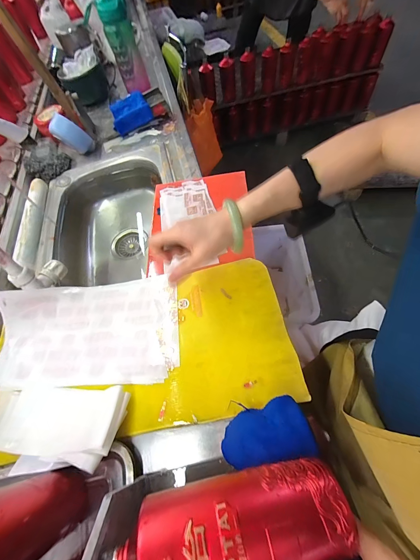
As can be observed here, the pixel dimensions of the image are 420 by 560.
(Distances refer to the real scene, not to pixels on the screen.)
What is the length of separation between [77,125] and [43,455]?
77.0 cm

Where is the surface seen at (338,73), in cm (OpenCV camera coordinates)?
(77.6, -124.9, 147.9)

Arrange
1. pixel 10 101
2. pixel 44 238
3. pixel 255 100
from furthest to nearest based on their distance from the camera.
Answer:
pixel 255 100, pixel 10 101, pixel 44 238

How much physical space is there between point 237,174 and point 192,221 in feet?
0.970

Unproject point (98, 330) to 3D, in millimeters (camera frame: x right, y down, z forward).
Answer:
(-200, 90, 438)

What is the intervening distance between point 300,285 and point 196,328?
67.3 centimetres

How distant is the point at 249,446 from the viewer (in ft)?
0.930

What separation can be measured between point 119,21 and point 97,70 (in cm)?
17.3

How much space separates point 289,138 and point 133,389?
197.5 centimetres

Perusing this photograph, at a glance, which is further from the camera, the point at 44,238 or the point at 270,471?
the point at 44,238

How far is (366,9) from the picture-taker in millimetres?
1384

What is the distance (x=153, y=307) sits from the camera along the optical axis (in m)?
0.439

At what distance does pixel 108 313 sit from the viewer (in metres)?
0.451

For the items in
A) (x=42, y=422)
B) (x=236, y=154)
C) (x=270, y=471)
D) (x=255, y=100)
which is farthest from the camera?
(x=236, y=154)

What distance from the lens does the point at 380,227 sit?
1357 millimetres

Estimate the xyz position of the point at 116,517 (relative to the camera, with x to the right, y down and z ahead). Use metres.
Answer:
(-0.095, 0.241, 0.249)

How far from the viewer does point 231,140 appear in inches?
66.83

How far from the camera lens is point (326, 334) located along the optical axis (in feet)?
1.685

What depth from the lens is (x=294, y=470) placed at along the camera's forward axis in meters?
0.232

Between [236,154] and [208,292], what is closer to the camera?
[208,292]

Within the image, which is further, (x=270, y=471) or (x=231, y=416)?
(x=231, y=416)

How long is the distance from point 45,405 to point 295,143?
211.0cm

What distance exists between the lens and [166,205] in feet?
1.840
